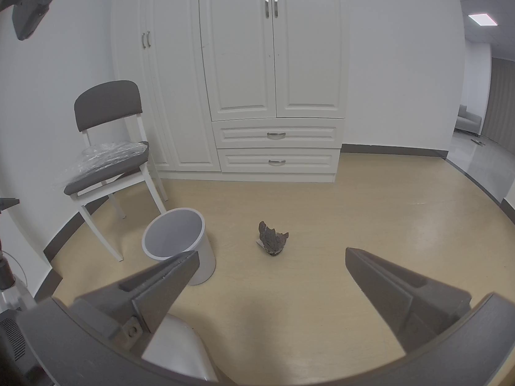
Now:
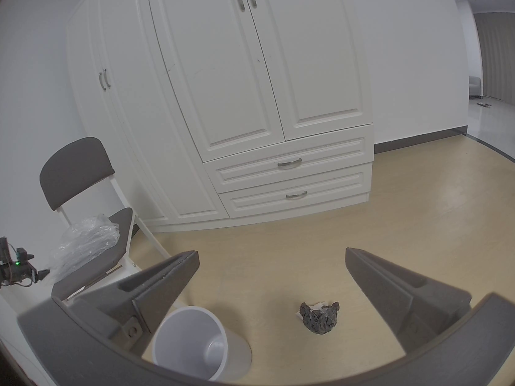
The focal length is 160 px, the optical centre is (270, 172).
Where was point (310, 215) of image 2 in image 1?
[285, 182]
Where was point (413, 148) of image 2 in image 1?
[389, 156]
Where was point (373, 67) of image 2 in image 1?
[367, 79]
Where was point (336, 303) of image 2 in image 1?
[287, 233]
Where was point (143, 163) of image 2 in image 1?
[162, 113]
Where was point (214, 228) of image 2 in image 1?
[206, 179]
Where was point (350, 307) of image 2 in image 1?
[299, 245]
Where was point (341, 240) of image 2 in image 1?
[303, 202]
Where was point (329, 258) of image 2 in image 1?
[290, 211]
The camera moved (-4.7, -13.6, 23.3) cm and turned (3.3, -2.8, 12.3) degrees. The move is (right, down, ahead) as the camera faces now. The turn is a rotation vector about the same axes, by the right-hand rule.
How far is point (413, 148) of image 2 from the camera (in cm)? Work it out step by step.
Match in image 1: (389, 156)
Lens distortion: too large to triangulate
Depth ≈ 113.4 cm
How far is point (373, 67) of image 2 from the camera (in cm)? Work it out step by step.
Match in image 1: (367, 79)
Lens distortion: too large to triangulate
Depth ≈ 91.6 cm
